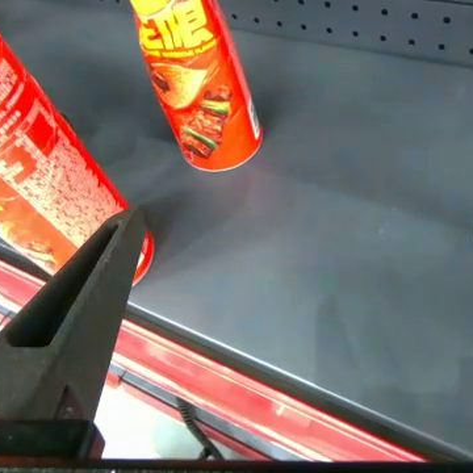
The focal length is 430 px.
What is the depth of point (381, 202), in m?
0.296
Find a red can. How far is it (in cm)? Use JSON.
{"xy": [189, 53], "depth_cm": 25.2}
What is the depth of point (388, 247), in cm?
27.6
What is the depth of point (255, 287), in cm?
27.2
